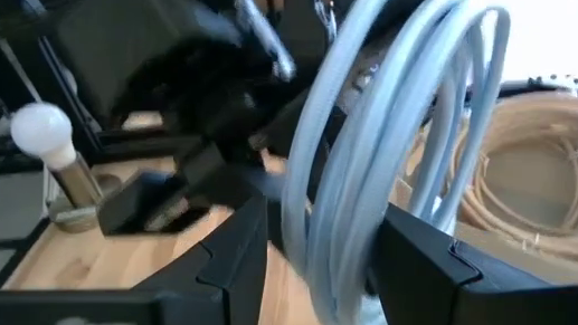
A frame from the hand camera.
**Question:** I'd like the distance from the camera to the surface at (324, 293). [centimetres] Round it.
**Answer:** 11 centimetres.

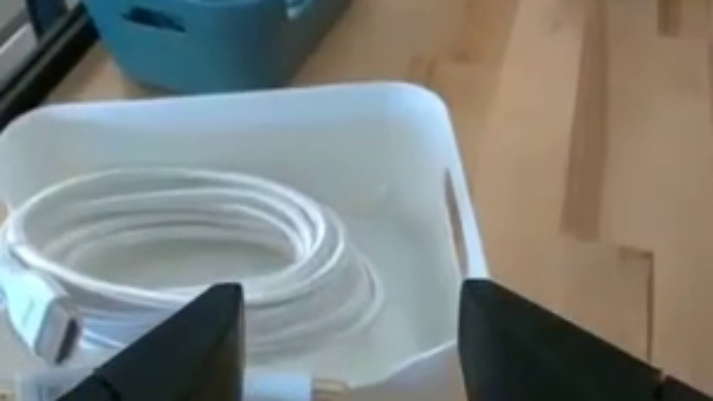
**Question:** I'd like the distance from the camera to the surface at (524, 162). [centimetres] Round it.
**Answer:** 41 centimetres.

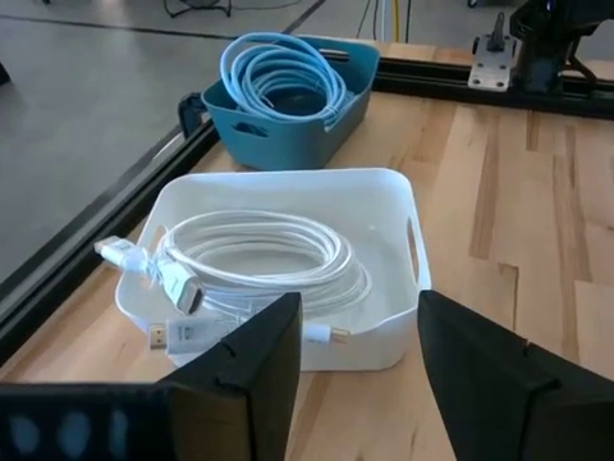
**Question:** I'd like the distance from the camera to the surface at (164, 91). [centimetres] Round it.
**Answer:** 285 centimetres.

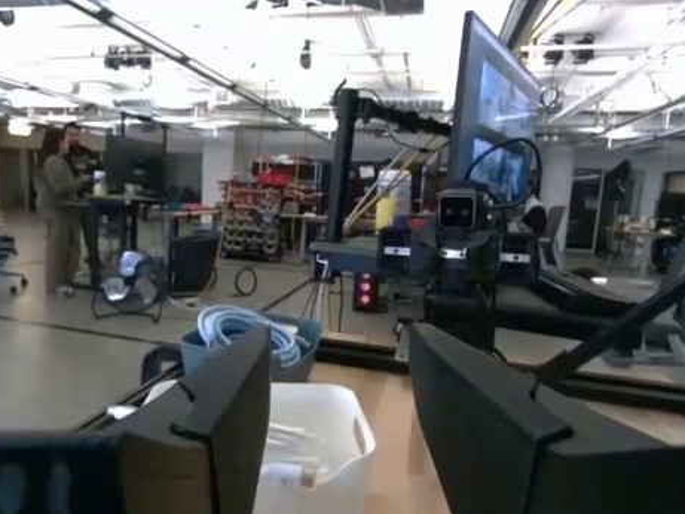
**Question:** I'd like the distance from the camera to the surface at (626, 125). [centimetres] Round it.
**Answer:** 568 centimetres.

